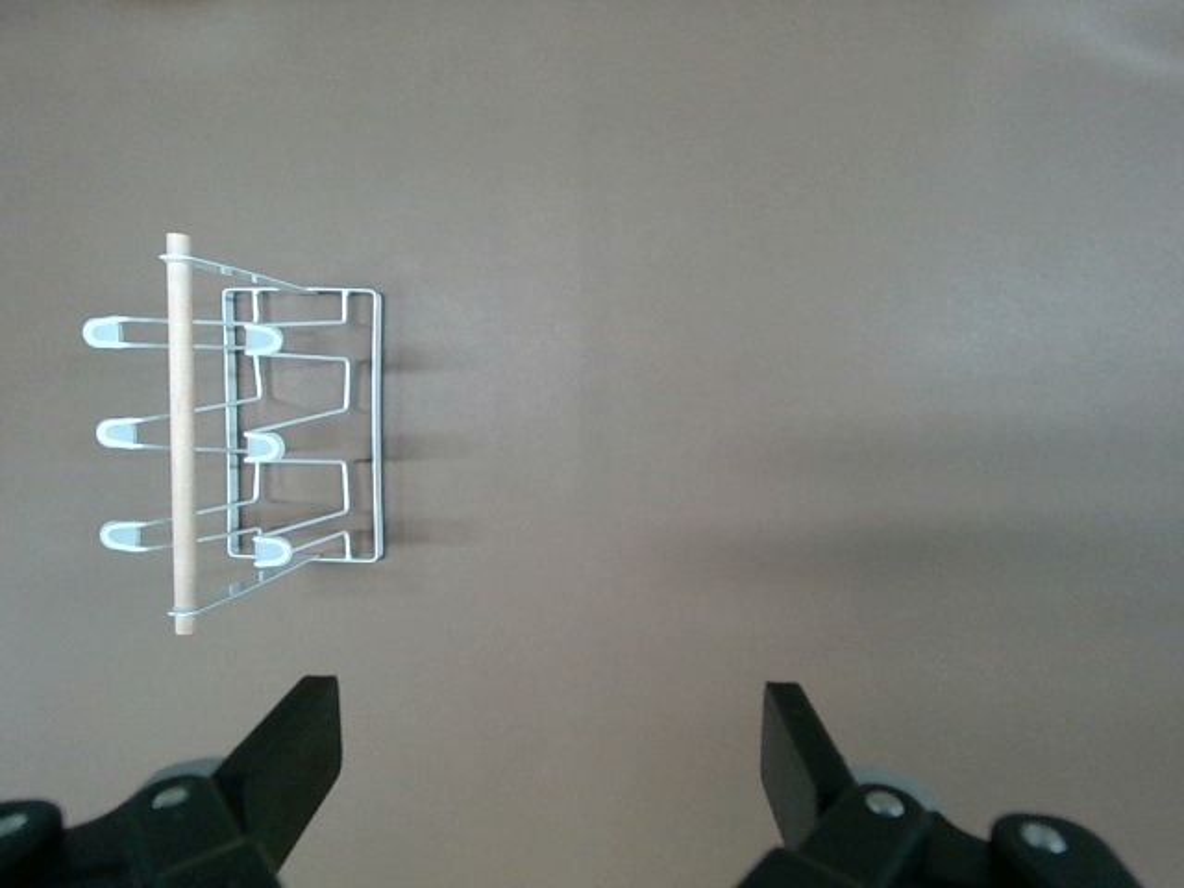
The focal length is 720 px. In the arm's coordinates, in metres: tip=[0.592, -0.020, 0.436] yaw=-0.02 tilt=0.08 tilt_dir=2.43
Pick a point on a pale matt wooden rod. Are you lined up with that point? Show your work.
Pale matt wooden rod: at (182, 433)
Where the gripper would land: (617, 506)
Gap right in the picture ≈ -0.263 m
Gap up in the picture ≈ 0.068 m
Picture right, in the arm's axes = (cos(yaw), sin(yaw)) = (cos(-0.02), sin(-0.02)) = (1.000, -0.020)
Picture up, in the arm's axes = (-sin(yaw), cos(yaw)) = (0.020, 1.000)
Move = gap right · picture right + gap up · picture up = -0.263 · (1.000, -0.020) + 0.068 · (0.020, 1.000) = (-0.262, 0.073) m
New position = tip + move = (0.592, -0.020) + (-0.262, 0.073) = (0.330, 0.053) m
Length of the move = √((-0.262)² + 0.073²) = 0.272 m
Lined up (within 0.02 m)? 0.272 ≥ 0.02, so no
